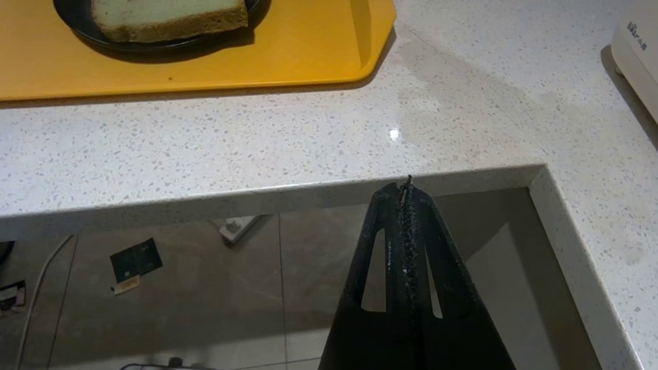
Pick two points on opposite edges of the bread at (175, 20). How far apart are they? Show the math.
Real size ~ 12.8 cm
Edge pixels: (94, 20), (247, 20)
Apparent size = 247 - 94 = 153 px
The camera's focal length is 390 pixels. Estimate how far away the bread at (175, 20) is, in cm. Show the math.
Depth = focal length * real size / apparent size = 390 * 12.8 / 153 = 32.6 cm
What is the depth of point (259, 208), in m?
0.316
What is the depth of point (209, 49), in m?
0.369
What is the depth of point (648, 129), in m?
0.361
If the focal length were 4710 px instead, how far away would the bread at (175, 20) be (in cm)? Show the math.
Depth = focal length * real size / apparent size = 4710 * 12.8 / 153 = 394.0 cm
